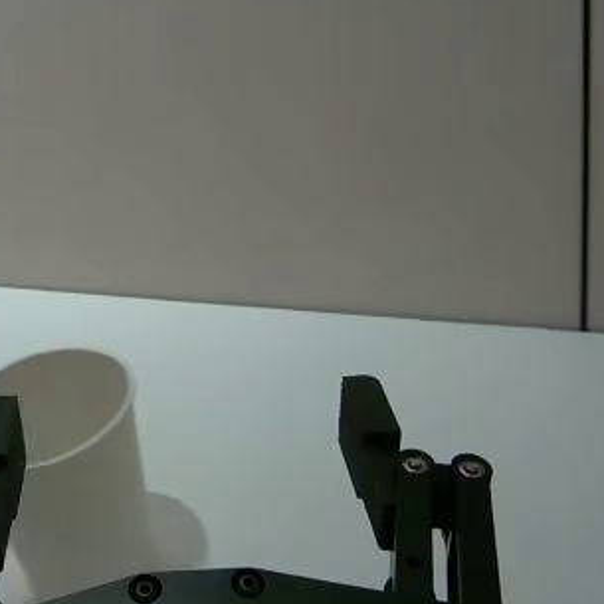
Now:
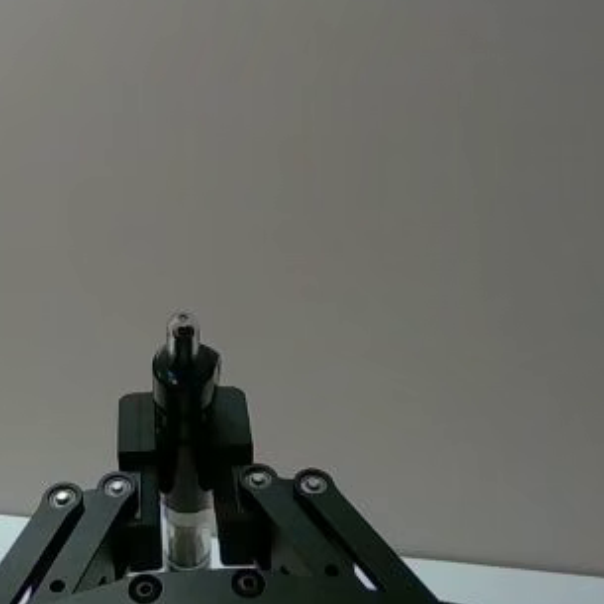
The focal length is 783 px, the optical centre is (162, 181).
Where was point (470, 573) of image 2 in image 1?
[283, 313]
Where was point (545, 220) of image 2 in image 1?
[349, 36]
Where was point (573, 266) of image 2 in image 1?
[368, 74]
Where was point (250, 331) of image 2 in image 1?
[120, 125]
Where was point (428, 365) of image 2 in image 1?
[259, 153]
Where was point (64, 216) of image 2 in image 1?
out of view
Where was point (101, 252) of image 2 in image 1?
out of view
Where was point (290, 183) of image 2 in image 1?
out of view
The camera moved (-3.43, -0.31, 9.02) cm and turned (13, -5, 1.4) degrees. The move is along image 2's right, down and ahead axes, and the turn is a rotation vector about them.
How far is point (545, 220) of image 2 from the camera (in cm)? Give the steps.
Same point in image 1: (349, 36)
Lens distortion: small
Corrected for the turn = (349, 36) rotated by (-13, 5, -1.4) degrees = (418, 209)
Shift in x = 418 - 545 = -127 px
Pixels from centre = 418 - 162 = 256 px
Depth = (focal length × move right - pixels from centre × move ahead) / shift = (783 × (-3.43) - 256 × 9.02) / (-127) = (-2685.69 - 2309.12) / (-127) = -4994.81 / (-127) = 39.3 cm
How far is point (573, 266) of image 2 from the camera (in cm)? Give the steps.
Same point in image 1: (368, 74)
Lens distortion: small
Corrected for the turn = (368, 74) rotated by (-13, 5, -1.4) degrees = (441, 246)
Shift in x = 441 - 573 = -132 px
Pixels from centre = 441 - 162 = 279 px
Depth = (focal length × move right - pixels from centre × move ahead) / shift = (783 × (-3.43) - 279 × 9.02) / (-132) = (-2685.69 - 2516.58) / (-132) = -5202.27 / (-132) = 39.4 cm
